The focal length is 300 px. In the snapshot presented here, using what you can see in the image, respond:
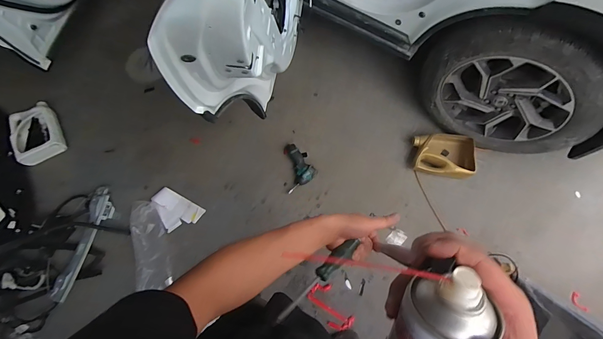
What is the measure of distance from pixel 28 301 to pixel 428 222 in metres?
1.847

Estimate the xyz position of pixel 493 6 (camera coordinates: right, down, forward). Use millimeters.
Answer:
(647, -549, 1017)

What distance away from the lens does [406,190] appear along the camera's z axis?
59.62 inches

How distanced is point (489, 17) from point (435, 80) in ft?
1.229

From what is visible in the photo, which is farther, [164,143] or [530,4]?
[164,143]

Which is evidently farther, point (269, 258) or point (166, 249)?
point (166, 249)

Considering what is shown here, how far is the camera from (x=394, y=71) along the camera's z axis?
1703 millimetres

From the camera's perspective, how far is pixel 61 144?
1519 millimetres

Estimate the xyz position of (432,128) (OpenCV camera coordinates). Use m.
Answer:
(0.701, -0.219, 1.619)

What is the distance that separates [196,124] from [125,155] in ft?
1.348

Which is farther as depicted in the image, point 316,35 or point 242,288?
point 316,35

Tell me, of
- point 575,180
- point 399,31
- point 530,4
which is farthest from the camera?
point 575,180

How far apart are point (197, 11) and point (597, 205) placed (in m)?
1.974

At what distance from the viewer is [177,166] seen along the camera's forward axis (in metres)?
1.544

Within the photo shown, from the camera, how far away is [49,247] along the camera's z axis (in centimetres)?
138.0

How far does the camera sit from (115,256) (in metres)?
1.416

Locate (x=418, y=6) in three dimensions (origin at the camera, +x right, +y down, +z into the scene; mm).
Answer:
(479, -665, 1235)

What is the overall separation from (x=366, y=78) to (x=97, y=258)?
1.605m

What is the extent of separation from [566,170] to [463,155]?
47.3 cm

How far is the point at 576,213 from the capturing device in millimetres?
1506

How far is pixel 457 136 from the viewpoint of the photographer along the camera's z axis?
1559 millimetres

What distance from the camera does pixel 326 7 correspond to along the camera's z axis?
1473mm

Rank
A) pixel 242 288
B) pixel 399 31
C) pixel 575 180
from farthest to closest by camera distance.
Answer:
pixel 575 180 → pixel 399 31 → pixel 242 288
